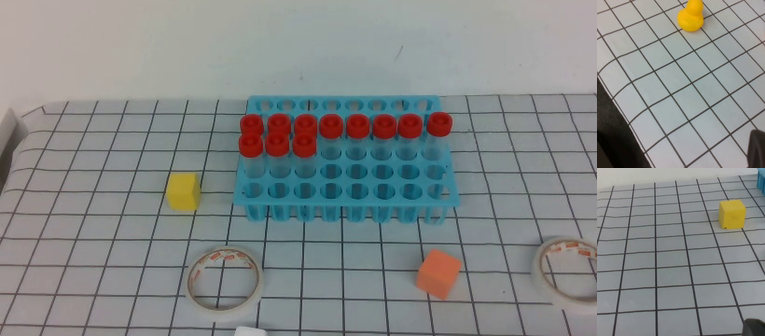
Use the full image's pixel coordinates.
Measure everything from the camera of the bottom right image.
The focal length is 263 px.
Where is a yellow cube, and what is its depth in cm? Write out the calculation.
Pixel: (732, 213)
Edge pixels: (732, 200), (732, 229)
Size in pixels = 229 - 200 = 29 px
Real size ~ 5.0 cm
Depth = focal length * real size / size in pixels = 263 * 5.0 / 29 = 45.3 cm
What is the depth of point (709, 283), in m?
0.363
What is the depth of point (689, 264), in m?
0.398
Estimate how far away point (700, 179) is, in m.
0.659
